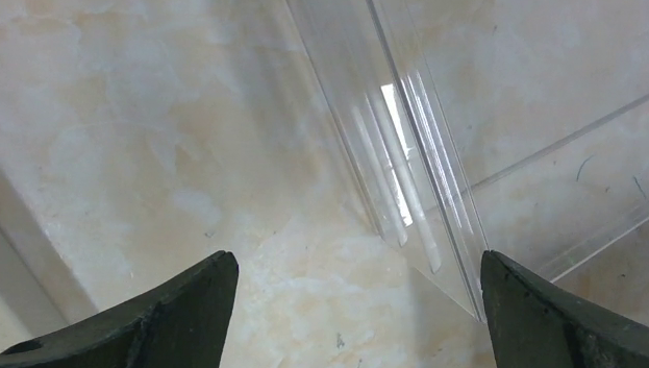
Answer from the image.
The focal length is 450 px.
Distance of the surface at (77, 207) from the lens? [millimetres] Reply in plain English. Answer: The depth of the surface at (77, 207) is 215 mm.
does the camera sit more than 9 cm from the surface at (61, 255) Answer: Yep.
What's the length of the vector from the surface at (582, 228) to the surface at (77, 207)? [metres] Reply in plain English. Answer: The direct distance between the surface at (582, 228) and the surface at (77, 207) works out to 0.293 m.
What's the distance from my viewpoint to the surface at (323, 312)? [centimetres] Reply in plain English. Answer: The range from the camera to the surface at (323, 312) is 25.3 cm.
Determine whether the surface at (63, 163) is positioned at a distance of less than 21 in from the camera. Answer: Yep.
